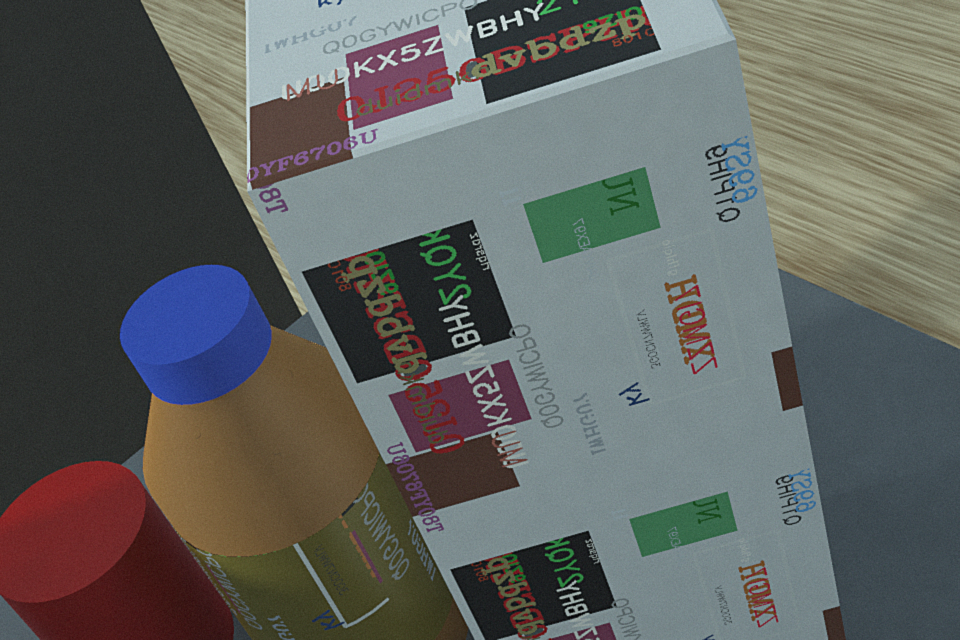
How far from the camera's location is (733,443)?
0.834 ft

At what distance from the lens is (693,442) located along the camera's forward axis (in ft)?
0.83

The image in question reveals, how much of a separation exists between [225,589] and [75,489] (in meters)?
0.06

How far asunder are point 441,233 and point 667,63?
42 millimetres

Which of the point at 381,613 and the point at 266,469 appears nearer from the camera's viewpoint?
the point at 266,469

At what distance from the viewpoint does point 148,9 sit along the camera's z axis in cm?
205.2

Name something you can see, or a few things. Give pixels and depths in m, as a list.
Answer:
- bottle (276, 472): 0.312 m

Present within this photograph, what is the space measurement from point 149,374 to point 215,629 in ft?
0.39

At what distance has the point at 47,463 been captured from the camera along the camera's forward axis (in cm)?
83.9

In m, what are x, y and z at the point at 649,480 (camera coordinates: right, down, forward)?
(0.031, 0.029, 0.258)

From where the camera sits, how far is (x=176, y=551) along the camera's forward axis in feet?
1.25

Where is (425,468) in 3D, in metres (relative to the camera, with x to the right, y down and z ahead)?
(-0.010, 0.026, 0.248)

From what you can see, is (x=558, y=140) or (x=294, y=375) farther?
(x=294, y=375)

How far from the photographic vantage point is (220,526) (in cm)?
31.6

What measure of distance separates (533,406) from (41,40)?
57.0 cm

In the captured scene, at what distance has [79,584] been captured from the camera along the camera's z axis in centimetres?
35.5

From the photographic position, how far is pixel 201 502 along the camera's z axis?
0.32 metres

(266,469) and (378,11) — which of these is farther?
(266,469)
